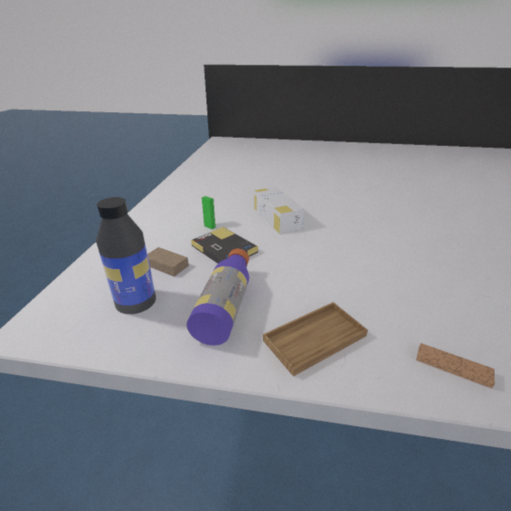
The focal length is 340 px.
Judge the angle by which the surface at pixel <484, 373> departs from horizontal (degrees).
1

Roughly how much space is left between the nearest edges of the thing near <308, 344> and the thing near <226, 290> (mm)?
34

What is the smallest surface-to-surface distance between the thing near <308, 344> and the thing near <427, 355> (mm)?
55

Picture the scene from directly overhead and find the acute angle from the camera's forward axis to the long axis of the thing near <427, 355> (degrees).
60

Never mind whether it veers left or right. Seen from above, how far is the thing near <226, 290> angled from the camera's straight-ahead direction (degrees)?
11

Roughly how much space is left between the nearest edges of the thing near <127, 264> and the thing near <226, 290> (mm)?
68

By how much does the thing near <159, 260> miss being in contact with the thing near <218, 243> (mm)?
35

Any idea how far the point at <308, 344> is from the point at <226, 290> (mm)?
111

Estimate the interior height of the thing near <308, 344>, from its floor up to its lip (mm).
8

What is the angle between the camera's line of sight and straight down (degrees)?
57

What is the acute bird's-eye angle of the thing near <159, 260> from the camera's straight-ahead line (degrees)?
59

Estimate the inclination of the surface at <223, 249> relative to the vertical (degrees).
90

